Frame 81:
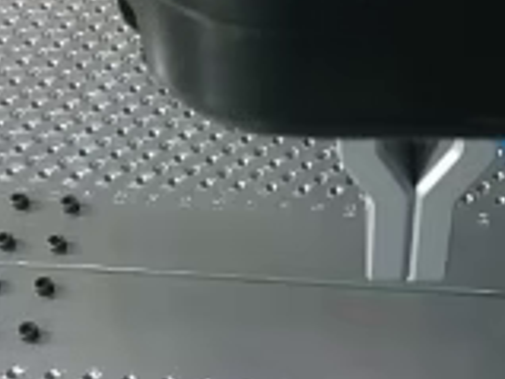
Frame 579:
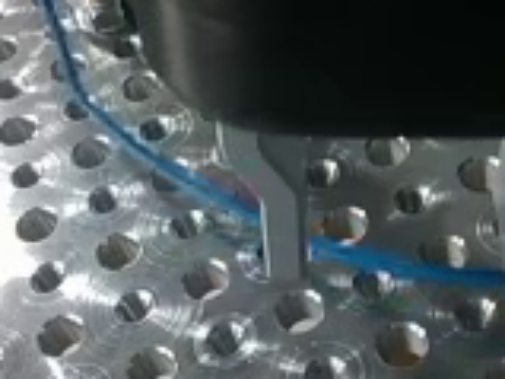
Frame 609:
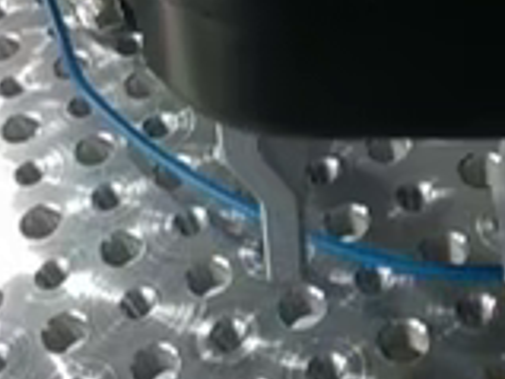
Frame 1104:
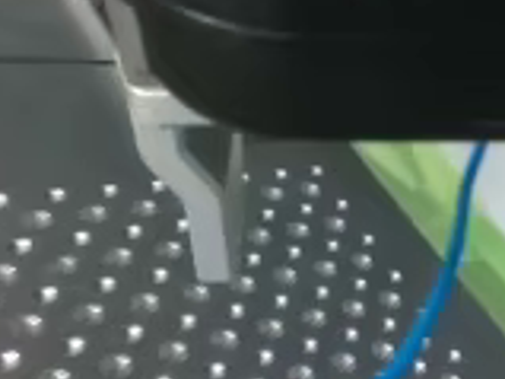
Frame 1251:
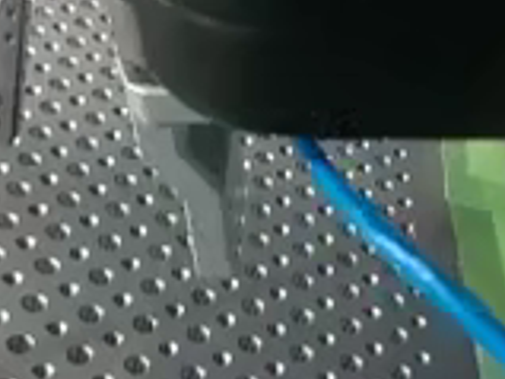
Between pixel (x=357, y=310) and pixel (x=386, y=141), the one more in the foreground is pixel (x=357, y=310).
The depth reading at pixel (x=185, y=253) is 39.7 cm.
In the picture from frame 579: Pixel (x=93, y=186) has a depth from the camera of 20.4 cm.
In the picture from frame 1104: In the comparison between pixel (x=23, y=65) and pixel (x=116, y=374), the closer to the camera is pixel (x=116, y=374).
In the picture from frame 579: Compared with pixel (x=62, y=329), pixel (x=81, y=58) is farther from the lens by 4.4 cm.
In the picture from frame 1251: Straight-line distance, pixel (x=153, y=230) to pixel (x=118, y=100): 9.2 cm.
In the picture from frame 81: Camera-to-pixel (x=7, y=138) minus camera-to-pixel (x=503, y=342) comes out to 12.1 cm.
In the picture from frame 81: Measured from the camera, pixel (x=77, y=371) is 51.2 cm away.
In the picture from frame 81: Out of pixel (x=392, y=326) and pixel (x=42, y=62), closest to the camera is pixel (x=392, y=326).
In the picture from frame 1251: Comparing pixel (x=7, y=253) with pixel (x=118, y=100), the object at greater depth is pixel (x=118, y=100).
